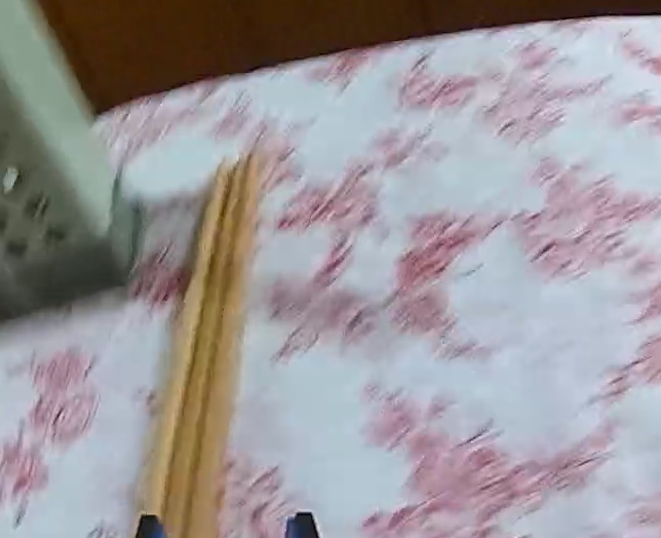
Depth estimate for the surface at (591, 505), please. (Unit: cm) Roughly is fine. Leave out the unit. 14
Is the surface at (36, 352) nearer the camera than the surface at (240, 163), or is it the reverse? surface at (36, 352)
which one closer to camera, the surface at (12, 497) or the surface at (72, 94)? surface at (12, 497)
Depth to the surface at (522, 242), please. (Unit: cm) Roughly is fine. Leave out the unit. 21
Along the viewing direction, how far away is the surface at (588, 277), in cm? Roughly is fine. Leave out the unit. 19
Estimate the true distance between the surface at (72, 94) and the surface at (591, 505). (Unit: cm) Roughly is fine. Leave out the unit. 22
